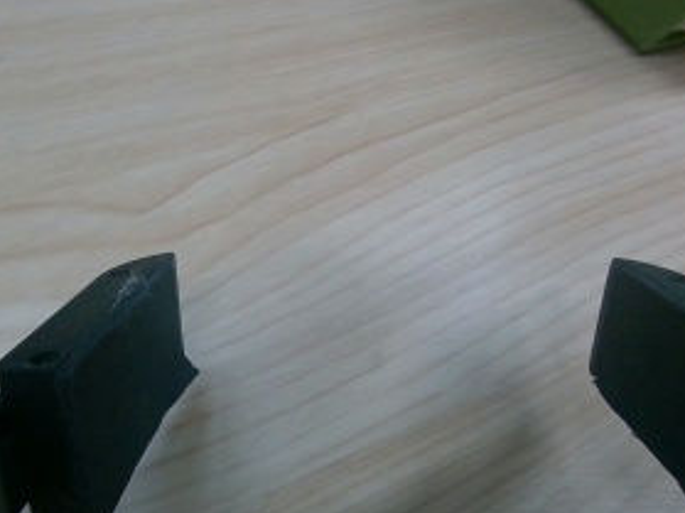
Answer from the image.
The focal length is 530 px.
Relative to the camera, the green box near (666, 6) is deeper than pixel (45, 406) by 113 mm.
The distance between the lens and pixel (386, 393) is 111 mm.
Pixel (634, 327) sits 85 mm from the camera.
Measured from the camera, pixel (320, 477) is 101 mm away.
The extra depth of pixel (656, 141) over pixel (563, 249) is 25 mm.
The picture puts pixel (654, 236) at a depth of 140 mm.
